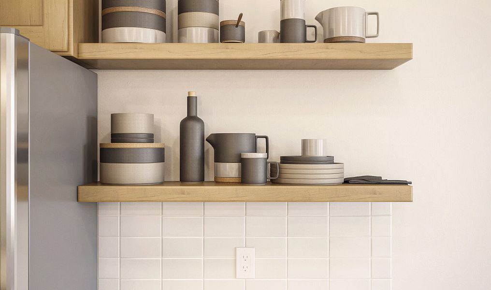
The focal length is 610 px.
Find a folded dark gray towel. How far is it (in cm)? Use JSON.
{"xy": [373, 181], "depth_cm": 208.9}
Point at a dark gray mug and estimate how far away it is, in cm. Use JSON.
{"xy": [255, 168], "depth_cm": 203.8}
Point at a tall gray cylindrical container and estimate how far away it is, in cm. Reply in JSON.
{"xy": [192, 143], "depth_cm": 212.5}
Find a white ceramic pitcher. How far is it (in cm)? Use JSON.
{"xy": [346, 24], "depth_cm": 205.0}
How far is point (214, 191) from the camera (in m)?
2.00
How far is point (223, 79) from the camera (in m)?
2.26
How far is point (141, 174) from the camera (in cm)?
205.1
